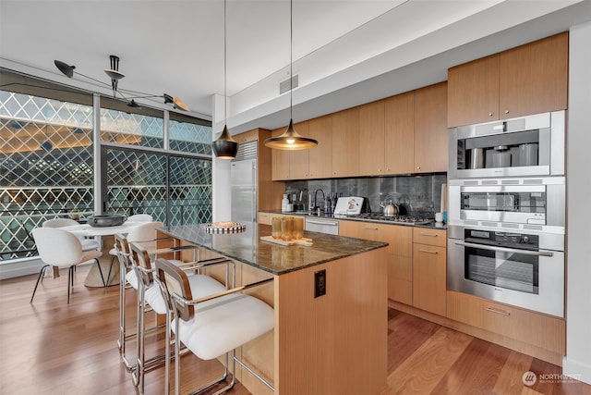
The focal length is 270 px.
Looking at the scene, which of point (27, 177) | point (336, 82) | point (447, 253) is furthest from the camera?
point (27, 177)

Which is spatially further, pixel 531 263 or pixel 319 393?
pixel 531 263

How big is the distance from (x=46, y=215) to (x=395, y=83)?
16.8ft

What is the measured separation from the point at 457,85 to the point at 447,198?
1043mm

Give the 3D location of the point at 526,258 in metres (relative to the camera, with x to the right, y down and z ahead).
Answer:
(1.78, 0.47, 2.07)

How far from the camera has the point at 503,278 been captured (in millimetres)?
2191

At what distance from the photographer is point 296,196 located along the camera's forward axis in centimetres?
491

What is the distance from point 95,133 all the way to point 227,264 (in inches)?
158

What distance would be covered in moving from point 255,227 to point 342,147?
1.86m

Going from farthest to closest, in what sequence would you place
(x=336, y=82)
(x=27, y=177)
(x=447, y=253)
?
(x=27, y=177) → (x=336, y=82) → (x=447, y=253)

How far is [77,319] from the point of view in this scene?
2.61 m

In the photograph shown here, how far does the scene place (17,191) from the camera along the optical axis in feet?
12.4

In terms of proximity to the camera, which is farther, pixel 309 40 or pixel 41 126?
pixel 41 126

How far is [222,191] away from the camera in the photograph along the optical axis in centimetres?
516

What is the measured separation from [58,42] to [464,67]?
4.35 meters

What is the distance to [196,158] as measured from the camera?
5777mm

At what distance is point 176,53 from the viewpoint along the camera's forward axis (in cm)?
338

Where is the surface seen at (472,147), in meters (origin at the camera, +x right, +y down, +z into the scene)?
(1.54, -0.43, 2.35)

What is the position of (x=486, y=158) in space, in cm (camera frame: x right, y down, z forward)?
(162, -33, 230)

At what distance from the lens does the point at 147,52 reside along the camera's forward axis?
3344 millimetres

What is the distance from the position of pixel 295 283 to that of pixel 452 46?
2.14 meters

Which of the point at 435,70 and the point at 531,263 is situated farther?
the point at 435,70

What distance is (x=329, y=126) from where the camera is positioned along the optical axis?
3.94m
